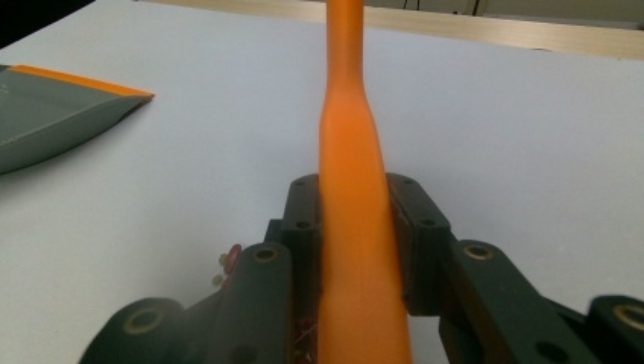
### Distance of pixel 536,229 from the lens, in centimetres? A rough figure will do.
17 centimetres

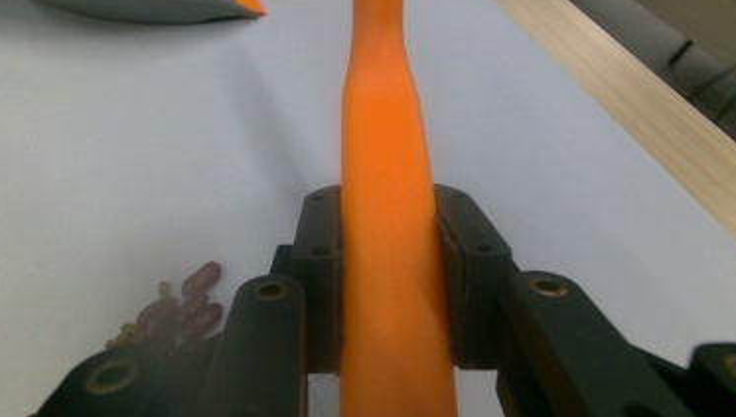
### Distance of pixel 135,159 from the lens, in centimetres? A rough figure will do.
19 centimetres

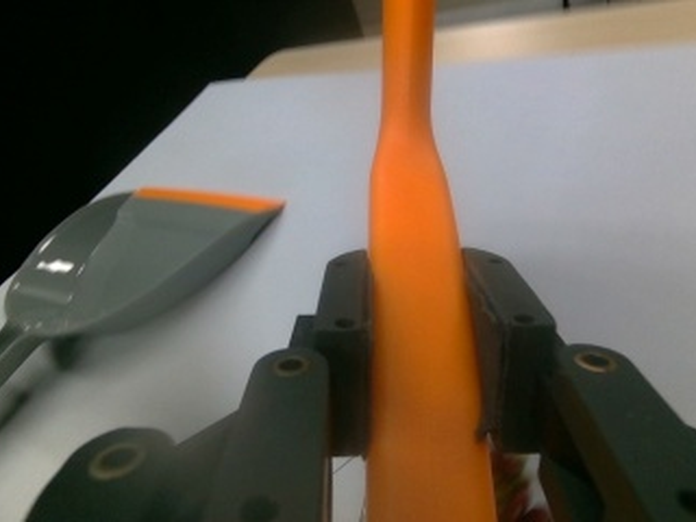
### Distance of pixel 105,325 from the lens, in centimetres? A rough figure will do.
28 centimetres

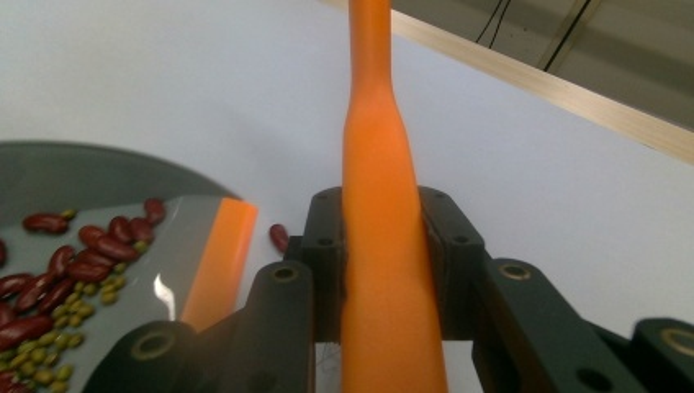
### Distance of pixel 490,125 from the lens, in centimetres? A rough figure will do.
25 centimetres

